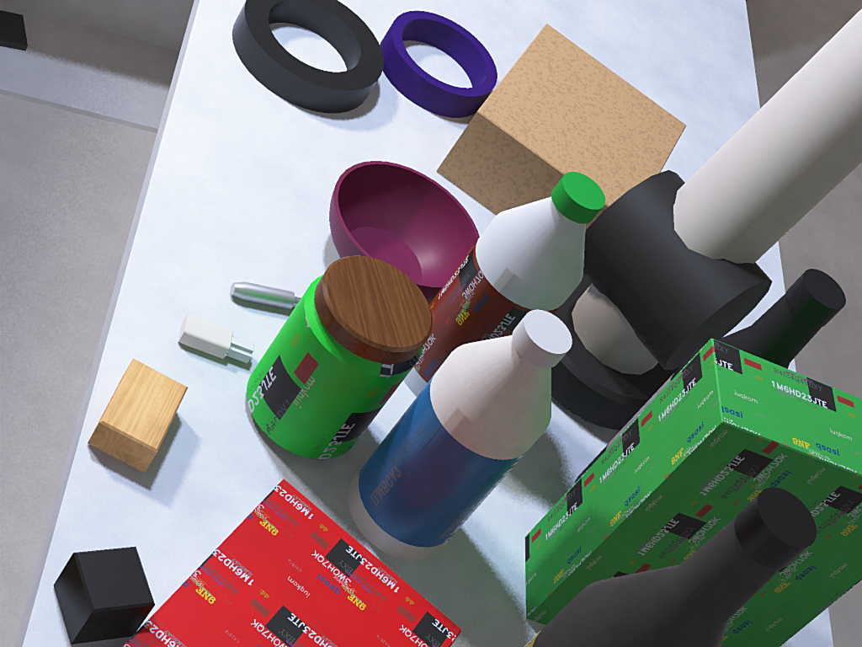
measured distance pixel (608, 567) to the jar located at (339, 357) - 8 inches.
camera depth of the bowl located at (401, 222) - 46 inches.
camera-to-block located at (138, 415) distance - 37 inches.
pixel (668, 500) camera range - 36 inches.
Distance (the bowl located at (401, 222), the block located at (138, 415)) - 12 inches.
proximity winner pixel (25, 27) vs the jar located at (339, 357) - The jar located at (339, 357).
